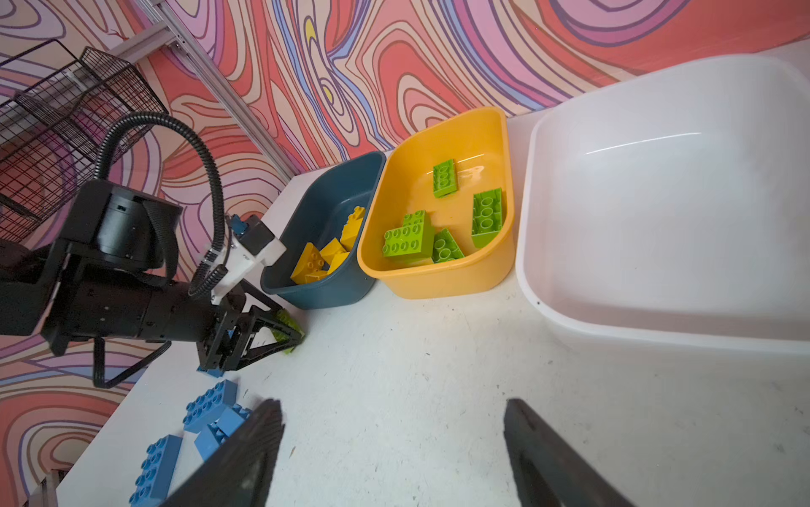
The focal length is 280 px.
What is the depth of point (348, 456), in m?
0.252
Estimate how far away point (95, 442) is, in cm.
47.7
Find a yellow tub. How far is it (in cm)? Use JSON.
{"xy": [468, 138], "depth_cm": 40.2}
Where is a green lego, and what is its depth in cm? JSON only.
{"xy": [487, 205], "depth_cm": 31.7}
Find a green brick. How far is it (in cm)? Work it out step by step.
Location: (409, 240)
Endpoints: (384, 235), (433, 235)
Size in pixels = 433 − 384 = 49 px
Physical size ≈ 5.7 cm
Distance from the camera = focal length × physical size / size in pixels = 280 × 5.7 / 49 = 32.6 cm
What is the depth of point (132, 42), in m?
0.556
